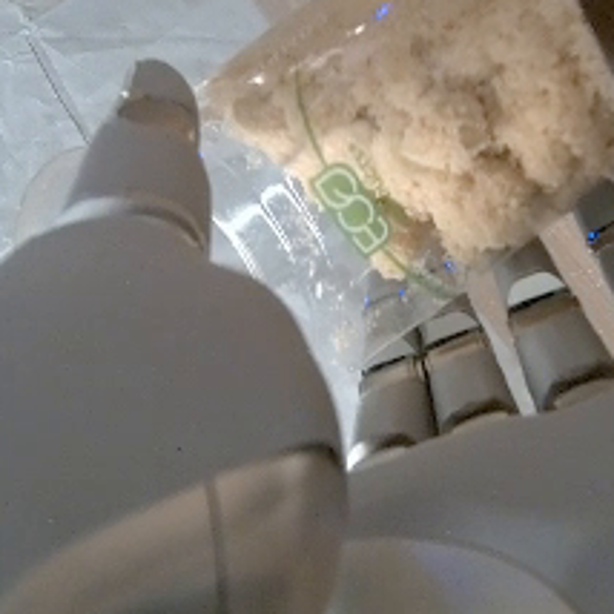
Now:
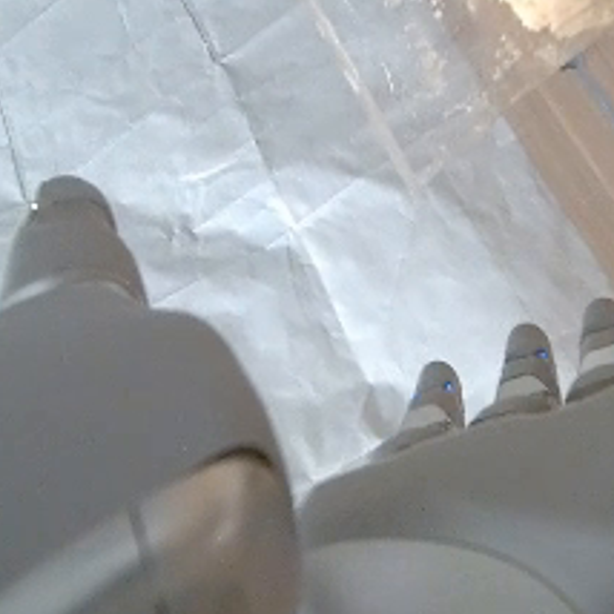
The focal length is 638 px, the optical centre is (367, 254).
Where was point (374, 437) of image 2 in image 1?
hidden
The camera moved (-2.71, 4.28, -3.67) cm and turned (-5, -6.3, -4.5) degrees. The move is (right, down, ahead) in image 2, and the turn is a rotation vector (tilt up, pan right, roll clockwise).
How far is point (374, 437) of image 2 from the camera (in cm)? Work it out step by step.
Match in image 1: hidden, so can't triangulate
Depth ≈ 60.4 cm
